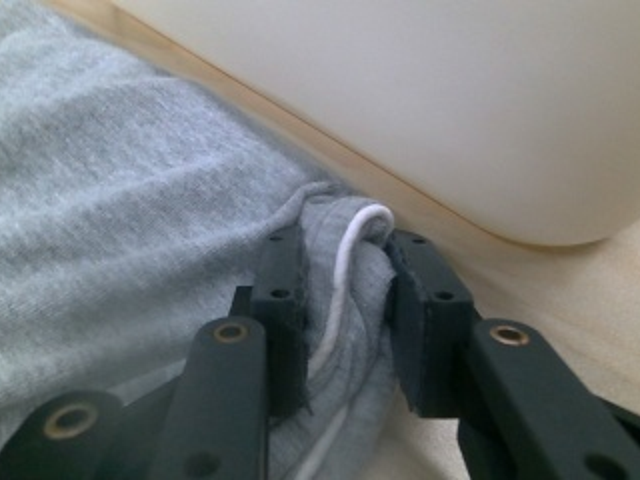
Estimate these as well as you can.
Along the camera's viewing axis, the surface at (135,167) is 9.4 cm out.
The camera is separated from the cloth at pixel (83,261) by 8.3 cm.
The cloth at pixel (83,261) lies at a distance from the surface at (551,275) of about 11.6 cm.
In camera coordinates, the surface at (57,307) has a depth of 7.9 cm.
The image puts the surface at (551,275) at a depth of 12.1 cm.
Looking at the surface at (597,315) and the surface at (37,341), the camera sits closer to the surface at (37,341).
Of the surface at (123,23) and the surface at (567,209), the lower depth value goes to the surface at (567,209).
